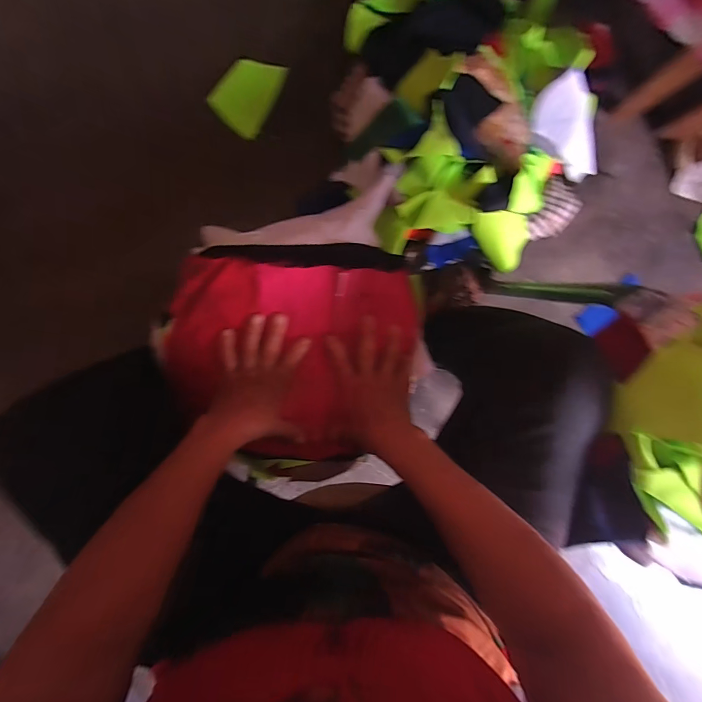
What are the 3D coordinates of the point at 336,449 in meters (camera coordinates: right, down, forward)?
(-0.020, 0.132, 0.498)

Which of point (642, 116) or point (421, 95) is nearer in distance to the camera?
point (421, 95)

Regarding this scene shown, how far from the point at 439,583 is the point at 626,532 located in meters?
0.178

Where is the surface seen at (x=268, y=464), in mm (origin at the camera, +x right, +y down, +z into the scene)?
(-108, 150, 490)

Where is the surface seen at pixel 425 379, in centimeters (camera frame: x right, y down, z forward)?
(16.6, 6.2, 82.2)

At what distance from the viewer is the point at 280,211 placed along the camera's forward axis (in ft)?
2.634

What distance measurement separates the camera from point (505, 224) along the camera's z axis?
664 millimetres

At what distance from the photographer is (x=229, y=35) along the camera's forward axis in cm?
67.4

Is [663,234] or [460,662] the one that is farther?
[663,234]

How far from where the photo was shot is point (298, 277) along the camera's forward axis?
439mm

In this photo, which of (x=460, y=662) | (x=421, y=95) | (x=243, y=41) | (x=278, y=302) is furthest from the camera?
(x=243, y=41)

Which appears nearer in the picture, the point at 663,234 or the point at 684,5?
the point at 684,5

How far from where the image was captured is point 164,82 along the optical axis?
0.663 m

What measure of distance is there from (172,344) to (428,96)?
55.2cm

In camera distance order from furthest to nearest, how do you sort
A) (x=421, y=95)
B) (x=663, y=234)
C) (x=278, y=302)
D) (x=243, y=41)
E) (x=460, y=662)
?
(x=663, y=234)
(x=243, y=41)
(x=421, y=95)
(x=278, y=302)
(x=460, y=662)

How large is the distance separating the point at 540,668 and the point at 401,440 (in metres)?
0.204

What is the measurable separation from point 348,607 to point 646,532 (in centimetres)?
27.3

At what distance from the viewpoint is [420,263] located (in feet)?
2.332

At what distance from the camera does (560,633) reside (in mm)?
263

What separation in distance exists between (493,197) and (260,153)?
46.0cm

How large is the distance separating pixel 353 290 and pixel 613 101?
722 mm

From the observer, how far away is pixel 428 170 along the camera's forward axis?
616 millimetres

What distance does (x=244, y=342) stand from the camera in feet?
1.515
